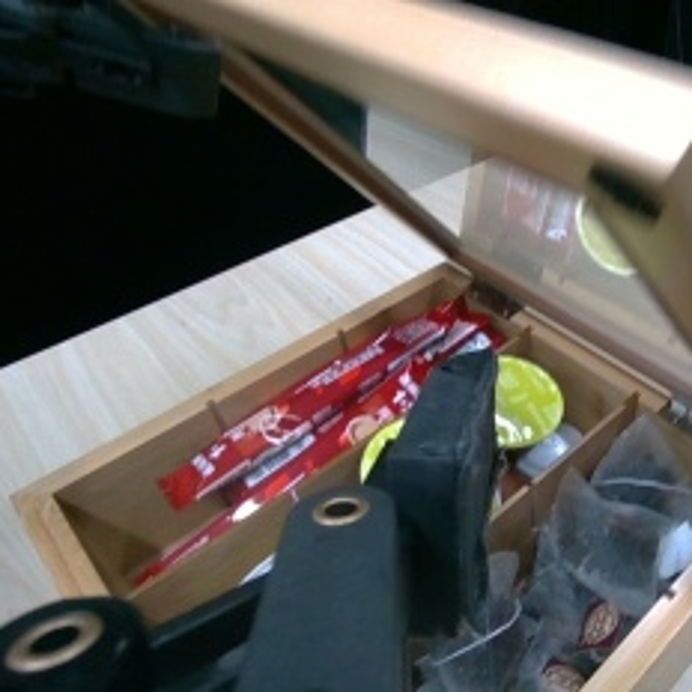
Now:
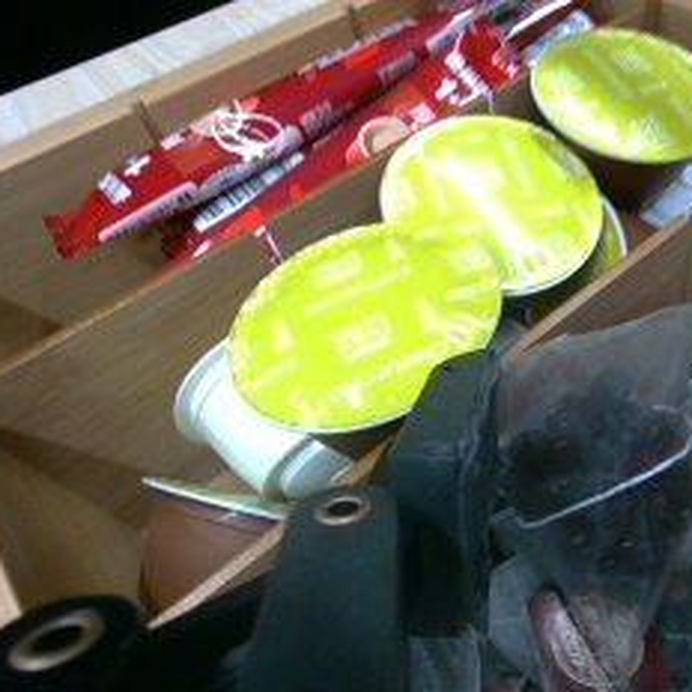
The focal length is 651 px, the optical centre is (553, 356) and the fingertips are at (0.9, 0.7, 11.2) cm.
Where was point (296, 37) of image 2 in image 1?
[307, 353]
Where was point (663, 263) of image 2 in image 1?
[519, 510]
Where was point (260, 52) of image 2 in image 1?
[285, 364]
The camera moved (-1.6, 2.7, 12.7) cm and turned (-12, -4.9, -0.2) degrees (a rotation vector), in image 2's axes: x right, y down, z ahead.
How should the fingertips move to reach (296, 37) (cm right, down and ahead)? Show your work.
In image 1: (307, 353)
Lens distortion: small
With the camera's turn undone = (307, 353) rotated by (12, 4.9, 0.2) degrees = (364, 216)
Disparity in y = 216 - 37 = 179 px
Pixels from centre = 216 - 356 = -140 px
Depth = (focal length · move down - pixels from centre · move ahead) / disparity = (651 · 2.7 - (-140) · 12.7) / 179 = (1757.7 - (-1778)) / 179 = 3535.7 / 179 = 19.8 cm
Right of the camera = (x - centre x) · depth / focal length = (296 - 553) · 19.8 / 651 = -7.8 cm
Down from the camera = (y - centre y) · depth / focal length = (37 - 356) · 19.8 / 651 = -9.7 cm
Offset = (right, down, depth) - fingertips = (-7.8, -9.7, 19.8) - (0.9, 0.7, 11.2) = (-8.7, -10.4, 8.6) cm
Between the fingers? no
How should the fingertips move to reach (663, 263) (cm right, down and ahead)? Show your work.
In image 1: (519, 510)
Lens distortion: small
With the camera's turn undone = (519, 510) rotated by (12, 4.9, 0.2) degrees = (575, 371)
Disparity in y = 371 - 263 = 108 px
Pixels from centre = 371 - 356 = 15 px
Depth = (focal length · move down - pixels from centre · move ahead) / disparity = (651 · 2.7 - 15 · 12.7) / 108 = (1757.7 - 190.5) / 108 = 1567.2 / 108 = 14.5 cm
Right of the camera = (x - centre x) · depth / focal length = (663 - 553) · 14.5 / 651 = 2.5 cm
Down from the camera = (y - centre y) · depth / focal length = (263 - 356) · 14.5 / 651 = -2.1 cm
Offset = (right, down, depth) - fingertips = (2.5, -2.1, 14.5) - (0.9, 0.7, 11.2) = (1.6, -2.8, 3.3) cm
Between the fingers? no
